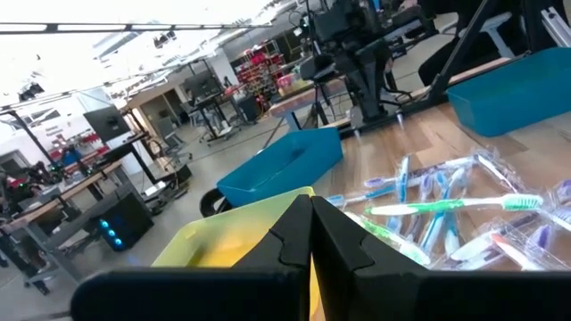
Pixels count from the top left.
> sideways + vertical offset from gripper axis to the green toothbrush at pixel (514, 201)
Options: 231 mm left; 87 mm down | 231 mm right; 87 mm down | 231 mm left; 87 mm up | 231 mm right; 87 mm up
231 mm right; 87 mm down
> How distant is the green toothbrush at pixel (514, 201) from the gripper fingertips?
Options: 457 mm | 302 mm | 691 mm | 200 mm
302 mm
